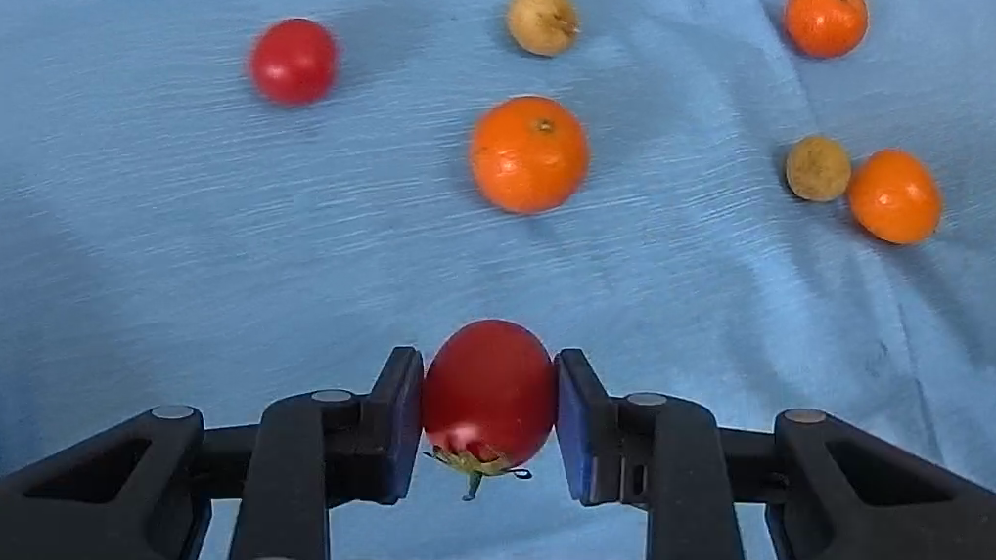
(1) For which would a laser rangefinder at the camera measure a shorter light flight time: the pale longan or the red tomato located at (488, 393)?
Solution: The red tomato.
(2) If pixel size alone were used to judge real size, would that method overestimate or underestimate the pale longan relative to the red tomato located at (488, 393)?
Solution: Underestimate.
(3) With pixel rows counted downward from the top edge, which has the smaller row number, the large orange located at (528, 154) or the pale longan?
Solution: The pale longan.
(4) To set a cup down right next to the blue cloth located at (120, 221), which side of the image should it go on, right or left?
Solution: Left.
